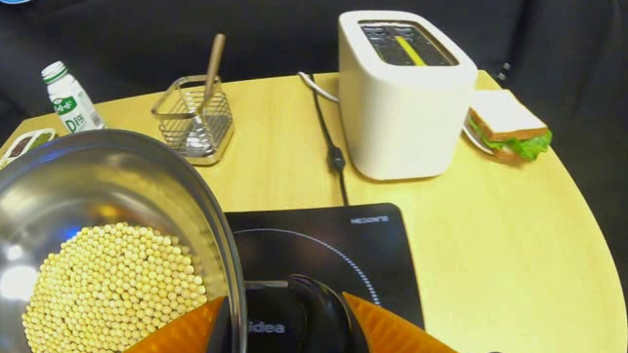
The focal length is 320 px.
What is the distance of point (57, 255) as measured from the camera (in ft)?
0.614

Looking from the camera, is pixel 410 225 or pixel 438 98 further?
pixel 410 225

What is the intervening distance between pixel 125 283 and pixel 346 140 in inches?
14.08

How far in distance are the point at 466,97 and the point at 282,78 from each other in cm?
40.6

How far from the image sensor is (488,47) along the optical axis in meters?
0.747

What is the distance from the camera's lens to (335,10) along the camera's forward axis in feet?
2.024

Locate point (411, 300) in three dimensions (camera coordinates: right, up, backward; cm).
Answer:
(8.5, -12.0, -24.0)

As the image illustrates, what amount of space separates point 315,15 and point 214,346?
717mm

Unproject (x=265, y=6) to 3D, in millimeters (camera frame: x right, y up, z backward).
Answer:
(-98, 422, -588)

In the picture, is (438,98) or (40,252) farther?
(438,98)

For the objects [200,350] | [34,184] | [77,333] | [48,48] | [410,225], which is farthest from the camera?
[48,48]

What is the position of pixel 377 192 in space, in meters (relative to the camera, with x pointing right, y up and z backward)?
(0.079, -0.023, -0.382)

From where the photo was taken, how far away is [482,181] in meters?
0.378

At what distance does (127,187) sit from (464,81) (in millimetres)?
314

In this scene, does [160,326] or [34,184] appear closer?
[160,326]

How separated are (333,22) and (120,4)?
502mm

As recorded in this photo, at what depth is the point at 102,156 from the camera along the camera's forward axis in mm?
182

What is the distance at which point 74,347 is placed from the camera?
13.8 cm

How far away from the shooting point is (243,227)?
0.954 feet

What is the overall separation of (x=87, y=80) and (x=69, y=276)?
73.1 cm

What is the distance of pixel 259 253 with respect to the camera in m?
0.272

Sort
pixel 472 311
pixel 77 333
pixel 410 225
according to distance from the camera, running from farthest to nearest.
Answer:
pixel 410 225, pixel 472 311, pixel 77 333

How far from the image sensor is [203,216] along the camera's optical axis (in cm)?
15.1
